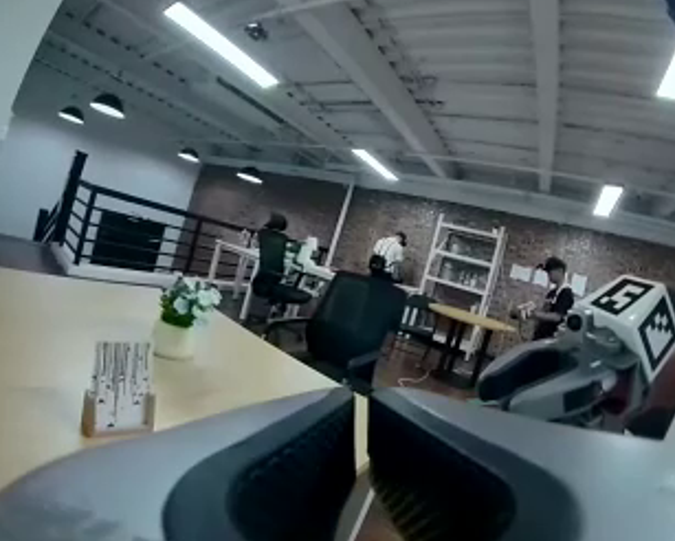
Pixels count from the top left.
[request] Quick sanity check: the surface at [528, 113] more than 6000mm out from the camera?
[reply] Nope
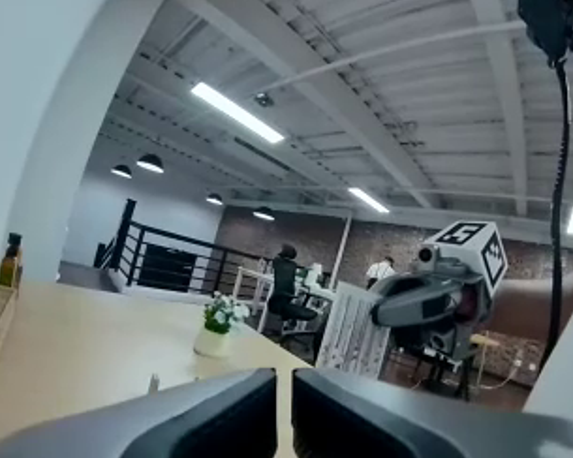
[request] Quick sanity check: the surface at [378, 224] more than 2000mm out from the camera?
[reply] Yep
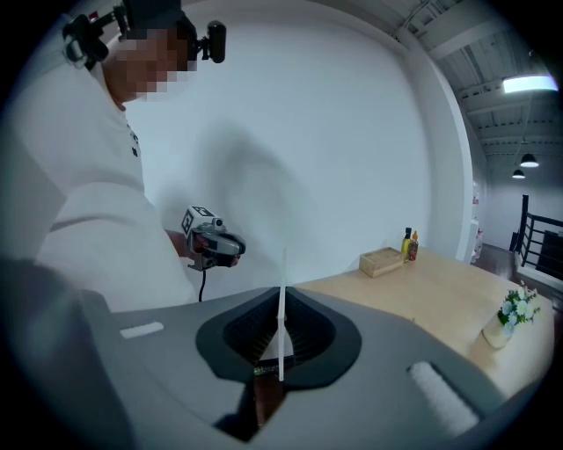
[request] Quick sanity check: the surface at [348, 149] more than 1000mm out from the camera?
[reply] Nope
